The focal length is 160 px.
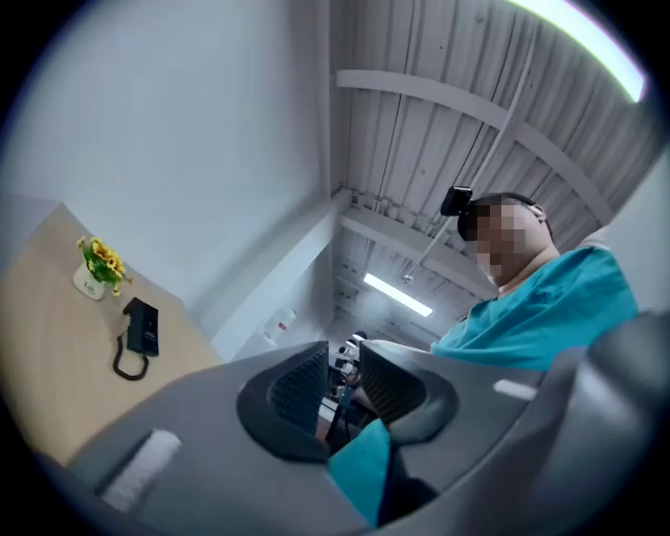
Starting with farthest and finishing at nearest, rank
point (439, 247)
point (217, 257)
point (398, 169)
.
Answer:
1. point (439, 247)
2. point (398, 169)
3. point (217, 257)

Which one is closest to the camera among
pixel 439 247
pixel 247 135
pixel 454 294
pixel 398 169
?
pixel 247 135

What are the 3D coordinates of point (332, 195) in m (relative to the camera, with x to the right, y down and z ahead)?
(-0.048, -0.828, 1.749)

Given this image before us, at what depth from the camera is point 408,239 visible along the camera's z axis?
1.669 meters

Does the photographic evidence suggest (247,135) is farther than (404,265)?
No

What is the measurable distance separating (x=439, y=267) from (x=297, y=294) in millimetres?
1952

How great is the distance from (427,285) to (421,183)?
158.1 cm

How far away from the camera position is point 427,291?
2395 millimetres

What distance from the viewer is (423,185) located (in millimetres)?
1325

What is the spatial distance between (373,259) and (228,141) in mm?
2385

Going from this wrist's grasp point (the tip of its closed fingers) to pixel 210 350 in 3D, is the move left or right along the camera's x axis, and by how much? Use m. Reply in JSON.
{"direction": "left", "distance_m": 0.648}

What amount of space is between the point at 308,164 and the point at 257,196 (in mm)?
576

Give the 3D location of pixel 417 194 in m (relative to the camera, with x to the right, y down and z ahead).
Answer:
(0.821, -0.735, 1.430)

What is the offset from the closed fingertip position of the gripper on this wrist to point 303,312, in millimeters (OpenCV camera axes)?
(-640, 824, 2780)

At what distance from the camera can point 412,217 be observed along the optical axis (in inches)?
64.82

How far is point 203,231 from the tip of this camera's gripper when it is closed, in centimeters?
107.1

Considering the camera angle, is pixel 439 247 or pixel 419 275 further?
pixel 419 275

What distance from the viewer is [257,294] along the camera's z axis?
1182mm

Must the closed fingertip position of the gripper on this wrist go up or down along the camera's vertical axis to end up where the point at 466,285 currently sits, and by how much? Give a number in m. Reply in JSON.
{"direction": "down", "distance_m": 0.160}

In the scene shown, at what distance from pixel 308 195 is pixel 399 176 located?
36.49 inches

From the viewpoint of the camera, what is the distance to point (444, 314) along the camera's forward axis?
8.404 ft

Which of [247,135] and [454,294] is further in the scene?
[454,294]

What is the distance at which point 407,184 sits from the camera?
1.411m

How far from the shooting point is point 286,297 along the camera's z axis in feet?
6.939

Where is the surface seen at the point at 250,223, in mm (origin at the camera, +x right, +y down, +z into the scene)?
(-632, -315, 1063)

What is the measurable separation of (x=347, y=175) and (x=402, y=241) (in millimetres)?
996

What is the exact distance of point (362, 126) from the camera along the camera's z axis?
1183mm
